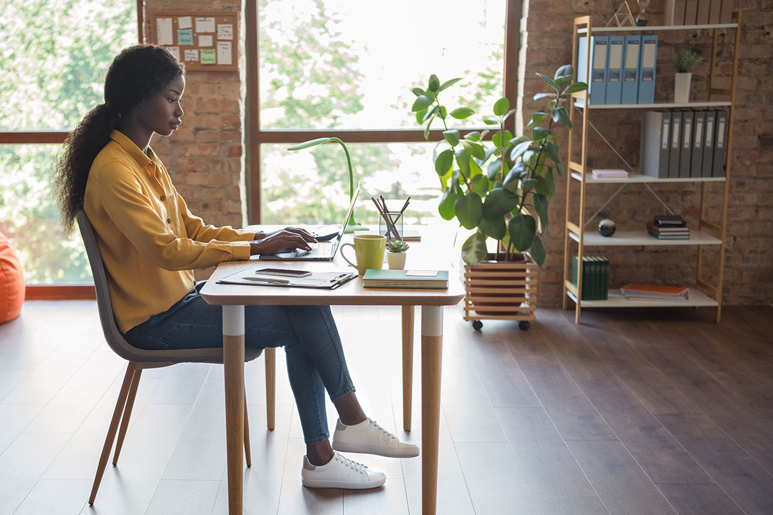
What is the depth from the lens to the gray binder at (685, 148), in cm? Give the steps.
Opposite edges: (688, 111), (684, 178)
True size parallel to the image plane ≈ 34.0 cm
Apparent size = √((688 − 684)² + (178 − 111)²) = 67 px
Focal length ≈ 760 px
Distance = focal length × true size ÷ apparent size = 760 × 34.0 ÷ 67 = 385.7 cm
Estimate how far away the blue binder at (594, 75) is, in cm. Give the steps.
Opposite edges: (595, 36), (591, 104)
True size parallel to the image plane ≈ 34.3 cm
Apparent size = √((595 − 591)² + (104 − 36)²) = 68 px
Distance = focal length × true size ÷ apparent size = 760 × 34.3 ÷ 68 = 383.4 cm
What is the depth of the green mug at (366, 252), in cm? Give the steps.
Opposite edges: (339, 248), (385, 248)
True size parallel to the image plane ≈ 12.3 cm
Apparent size = 385 − 339 = 46 px
Distance = focal length × true size ÷ apparent size = 760 × 12.3 ÷ 46 = 203.2 cm
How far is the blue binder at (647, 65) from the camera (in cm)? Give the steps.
Opposite edges: (649, 35), (646, 103)
True size parallel to the image plane ≈ 34.4 cm
Apparent size = √((649 − 646)² + (103 − 35)²) = 68 px
Distance = focal length × true size ÷ apparent size = 760 × 34.4 ÷ 68 = 384.5 cm
